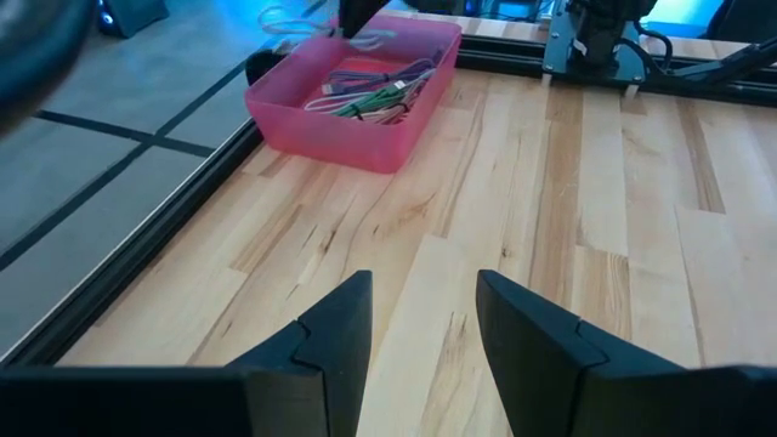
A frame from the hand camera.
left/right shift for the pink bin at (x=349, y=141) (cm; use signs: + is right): -5
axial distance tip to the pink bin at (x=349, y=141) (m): 0.31
